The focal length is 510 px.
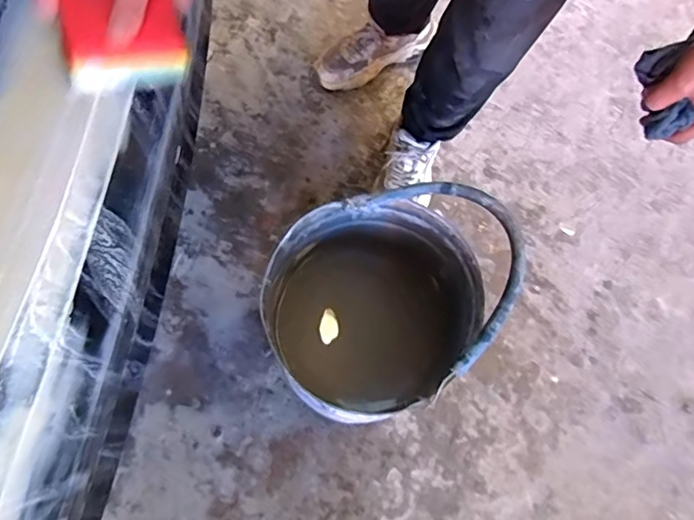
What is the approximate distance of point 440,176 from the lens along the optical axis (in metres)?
1.08

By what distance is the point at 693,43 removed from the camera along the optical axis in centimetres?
47.7

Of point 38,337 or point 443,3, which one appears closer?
point 38,337

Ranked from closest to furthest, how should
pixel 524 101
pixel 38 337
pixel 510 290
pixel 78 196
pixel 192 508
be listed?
pixel 38 337
pixel 78 196
pixel 510 290
pixel 192 508
pixel 524 101

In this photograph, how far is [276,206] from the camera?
3.409ft

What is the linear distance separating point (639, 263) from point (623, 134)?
1.012 feet

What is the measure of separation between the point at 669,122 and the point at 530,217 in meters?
0.56

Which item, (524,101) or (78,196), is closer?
(78,196)

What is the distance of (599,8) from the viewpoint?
1263 millimetres

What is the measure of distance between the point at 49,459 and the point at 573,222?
1.03m

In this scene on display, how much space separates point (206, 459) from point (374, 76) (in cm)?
84.6

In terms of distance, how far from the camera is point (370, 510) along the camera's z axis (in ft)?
2.80

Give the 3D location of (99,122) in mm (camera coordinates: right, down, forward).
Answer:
(-160, -89, 333)

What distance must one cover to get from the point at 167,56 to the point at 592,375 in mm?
925

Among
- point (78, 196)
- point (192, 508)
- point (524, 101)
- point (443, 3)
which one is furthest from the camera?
point (524, 101)

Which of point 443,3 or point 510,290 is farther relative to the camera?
point 443,3

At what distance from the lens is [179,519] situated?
0.83m

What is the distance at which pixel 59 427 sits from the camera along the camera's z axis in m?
0.30

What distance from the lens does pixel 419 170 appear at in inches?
39.13

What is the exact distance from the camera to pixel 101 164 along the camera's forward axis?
329 millimetres

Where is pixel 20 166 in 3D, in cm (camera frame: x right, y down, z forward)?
(-19.6, -5.6, 30.9)

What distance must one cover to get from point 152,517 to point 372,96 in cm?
91.3

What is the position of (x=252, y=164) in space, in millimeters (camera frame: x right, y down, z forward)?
(-192, -194, 1047)
